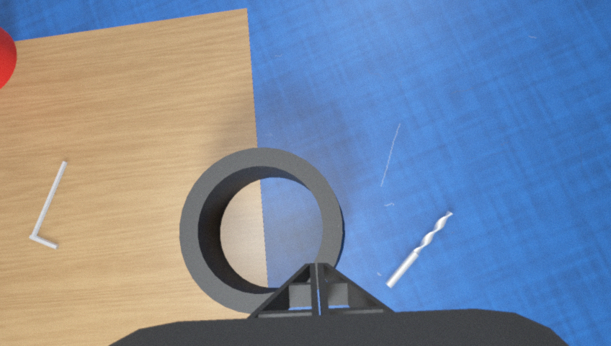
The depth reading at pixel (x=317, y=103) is 34.6 centimeters.
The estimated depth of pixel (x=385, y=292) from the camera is 32.1 centimeters.
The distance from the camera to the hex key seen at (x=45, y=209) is 35.4 centimeters.
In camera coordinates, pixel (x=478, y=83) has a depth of 33.5 centimeters.
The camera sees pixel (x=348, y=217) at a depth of 33.1 centimeters.
